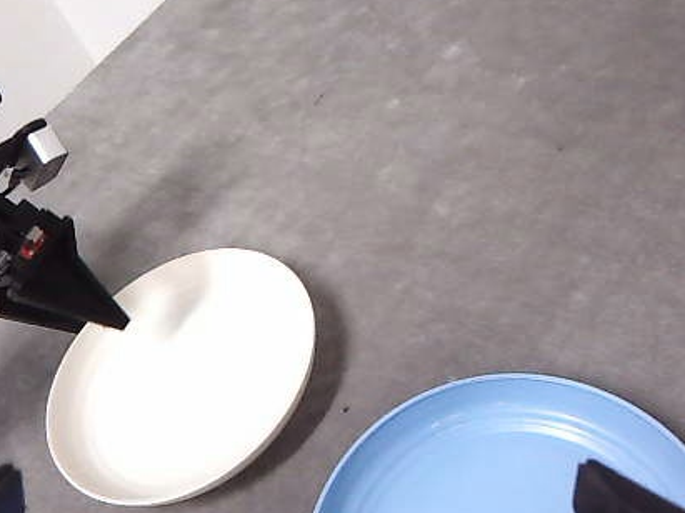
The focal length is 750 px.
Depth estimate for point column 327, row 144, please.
roughly 63 cm

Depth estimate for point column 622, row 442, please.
roughly 37 cm

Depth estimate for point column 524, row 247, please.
roughly 49 cm

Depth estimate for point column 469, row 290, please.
roughly 49 cm

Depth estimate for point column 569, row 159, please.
roughly 53 cm

